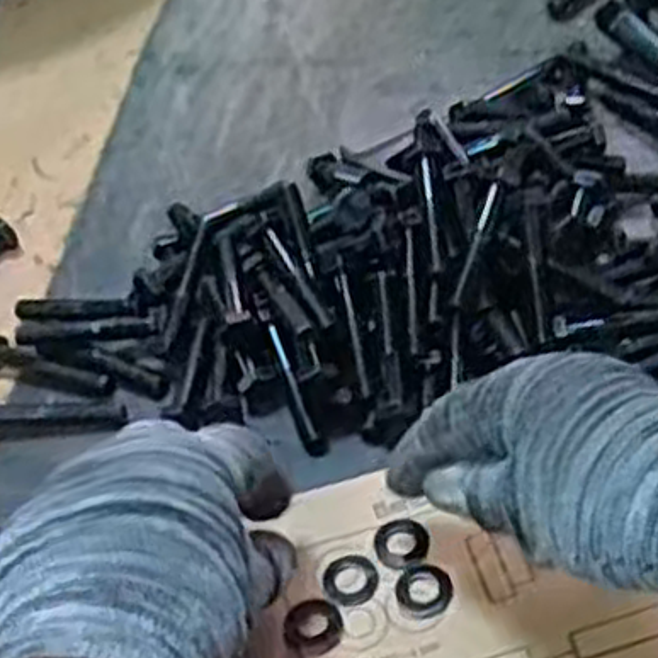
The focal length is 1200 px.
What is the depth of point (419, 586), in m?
0.401
